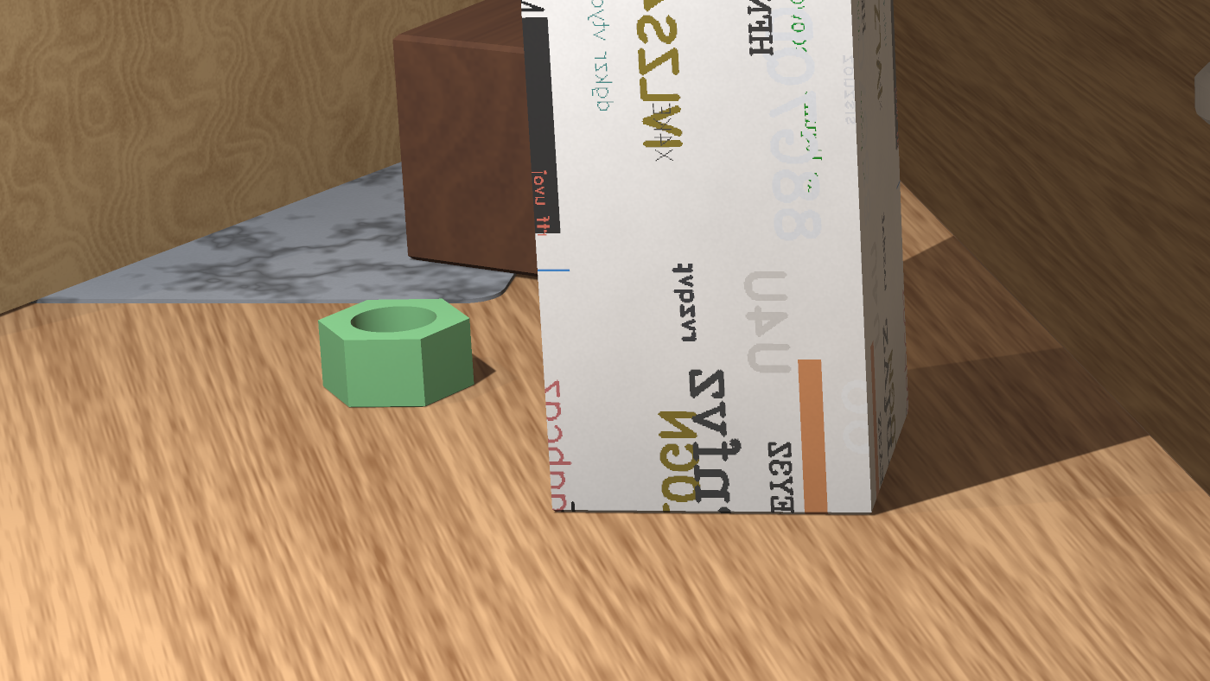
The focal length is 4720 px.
| depth at the point at [1094, 67] | 4.48m |
| excess range of the point at [900, 81] relative to the point at [448, 448] | 3.38m |
| the nut at [396, 353] distance from viewpoint | 1.12m |
| the point at [4, 66] depth estimate | 1.20m |
